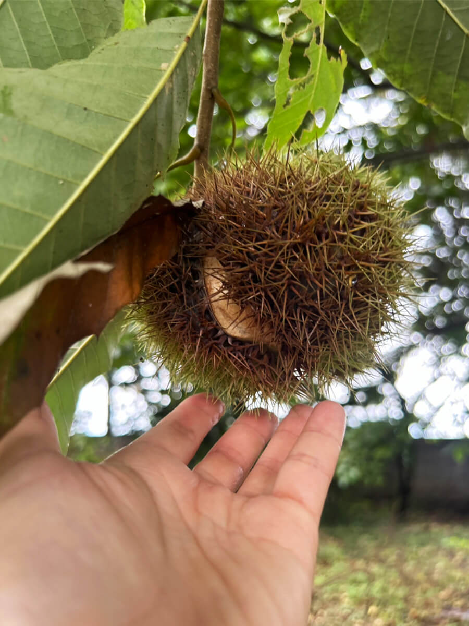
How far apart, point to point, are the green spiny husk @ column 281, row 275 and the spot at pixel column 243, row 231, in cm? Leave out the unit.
1.8
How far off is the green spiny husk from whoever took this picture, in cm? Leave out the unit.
19.6
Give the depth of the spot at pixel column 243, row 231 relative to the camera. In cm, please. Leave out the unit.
19.9
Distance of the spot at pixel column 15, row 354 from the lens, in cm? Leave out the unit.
14.7
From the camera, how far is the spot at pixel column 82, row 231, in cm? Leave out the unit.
15.9
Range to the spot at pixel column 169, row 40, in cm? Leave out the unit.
19.5
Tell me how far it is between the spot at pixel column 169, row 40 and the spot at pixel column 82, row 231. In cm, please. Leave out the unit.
7.4
